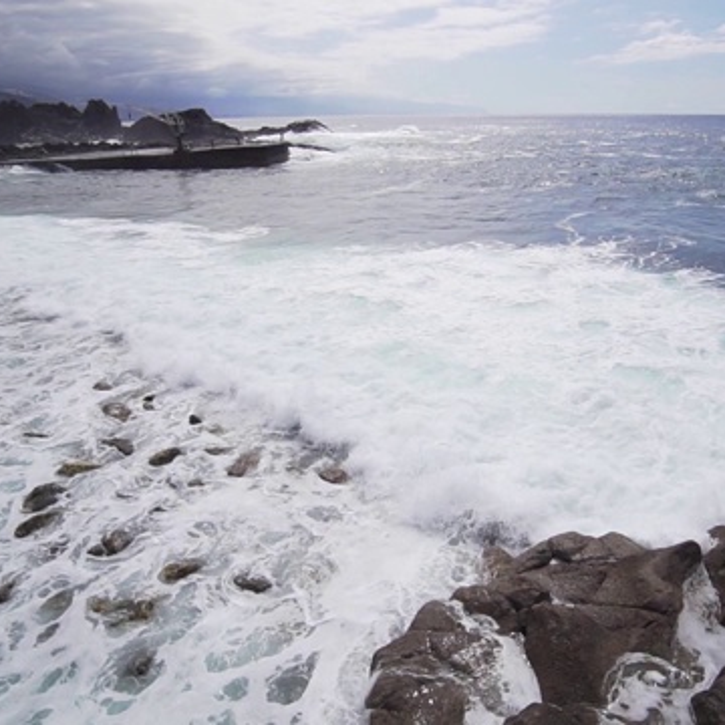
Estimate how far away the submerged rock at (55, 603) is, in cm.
483.2
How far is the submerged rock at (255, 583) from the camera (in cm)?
502.7
